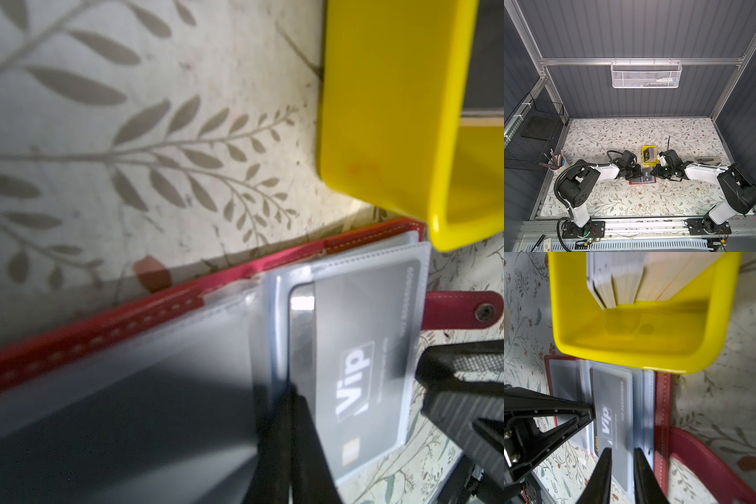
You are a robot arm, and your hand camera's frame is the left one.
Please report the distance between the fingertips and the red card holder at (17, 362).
74mm.
